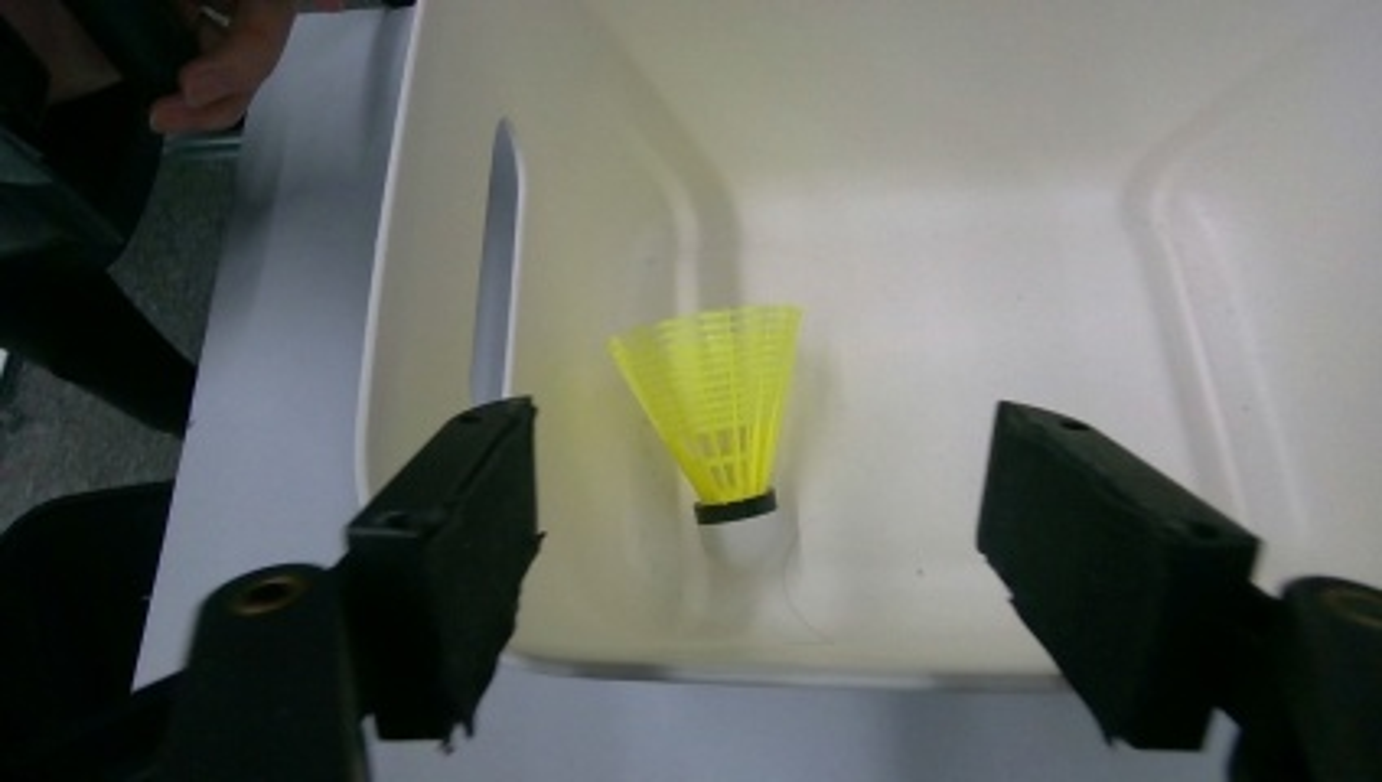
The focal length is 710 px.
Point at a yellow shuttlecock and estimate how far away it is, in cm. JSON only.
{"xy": [718, 412], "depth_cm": 21.3}
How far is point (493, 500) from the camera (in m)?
0.085
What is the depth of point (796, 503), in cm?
24.6
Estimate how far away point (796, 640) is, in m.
0.227
